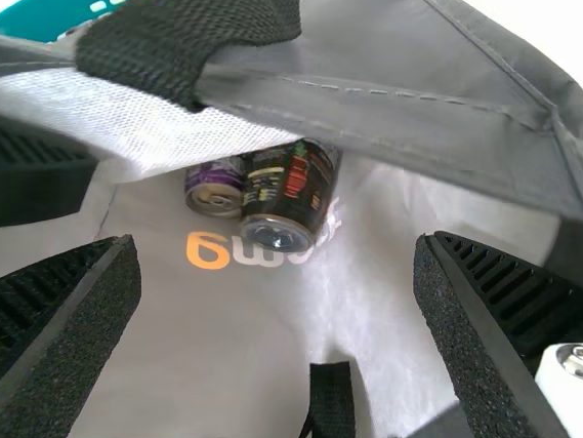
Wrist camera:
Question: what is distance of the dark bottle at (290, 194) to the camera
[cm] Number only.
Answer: 31.2

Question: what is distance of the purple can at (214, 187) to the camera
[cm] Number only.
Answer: 33.6

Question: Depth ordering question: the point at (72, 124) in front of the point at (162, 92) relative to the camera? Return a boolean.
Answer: False

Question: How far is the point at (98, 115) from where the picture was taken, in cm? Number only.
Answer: 12.5

